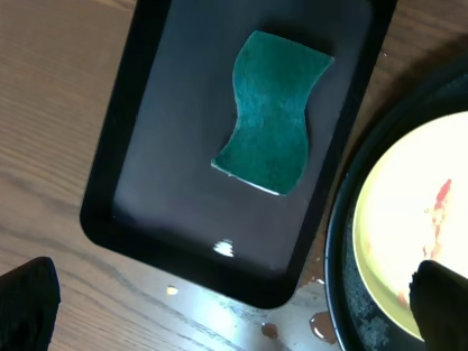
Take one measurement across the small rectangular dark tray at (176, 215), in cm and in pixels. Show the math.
True span ≈ 19.2 cm
Edges: (119, 67), (344, 145)
Span in the image = √((344 - 119)² + (145 - 67)²) = 238 px
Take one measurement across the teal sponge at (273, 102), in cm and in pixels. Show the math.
True span ≈ 11.4 cm
Edges: (252, 184), (289, 41)
Span in the image = √((289 - 252)² + (184 - 41)²) = 148 px
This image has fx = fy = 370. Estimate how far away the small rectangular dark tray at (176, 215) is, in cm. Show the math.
Depth = focal length · true span / span in the image = 370 · 19.2 / 238 = 29.8 cm
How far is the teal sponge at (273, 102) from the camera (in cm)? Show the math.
Depth = focal length · true span / span in the image = 370 · 11.4 / 148 = 28.5 cm
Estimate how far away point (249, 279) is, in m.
0.32
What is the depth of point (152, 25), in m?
0.31
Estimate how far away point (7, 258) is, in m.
0.37
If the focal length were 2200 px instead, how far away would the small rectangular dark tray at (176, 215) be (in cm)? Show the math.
Depth = focal length · true span / span in the image = 2200 · 19.2 / 238 = 177.5 cm
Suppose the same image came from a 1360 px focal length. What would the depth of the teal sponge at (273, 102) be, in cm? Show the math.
Depth = focal length · true span / span in the image = 1360 · 11.4 / 148 = 104.8 cm
